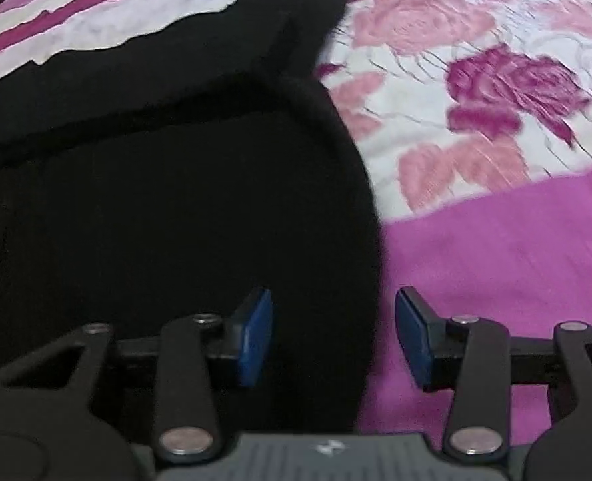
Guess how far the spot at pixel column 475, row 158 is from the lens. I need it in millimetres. Close to 221 mm.
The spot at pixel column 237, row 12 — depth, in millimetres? 414 mm or so.
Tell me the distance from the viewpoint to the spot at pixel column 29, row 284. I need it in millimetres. Roughly 223 mm from the viewpoint.
